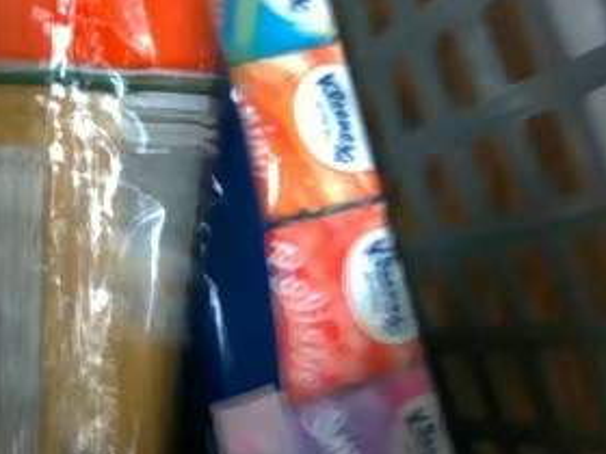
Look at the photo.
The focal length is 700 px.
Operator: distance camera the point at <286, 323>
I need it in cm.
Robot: 20.3
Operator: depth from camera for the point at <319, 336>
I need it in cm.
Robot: 20.7
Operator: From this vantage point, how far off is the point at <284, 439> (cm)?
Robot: 19.7
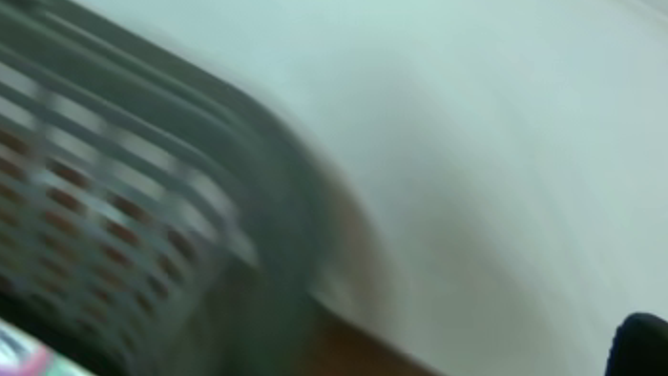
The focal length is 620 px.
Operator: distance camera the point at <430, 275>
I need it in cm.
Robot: 47.5
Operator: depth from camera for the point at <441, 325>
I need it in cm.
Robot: 50.8
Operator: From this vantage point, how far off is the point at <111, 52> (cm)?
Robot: 26.2
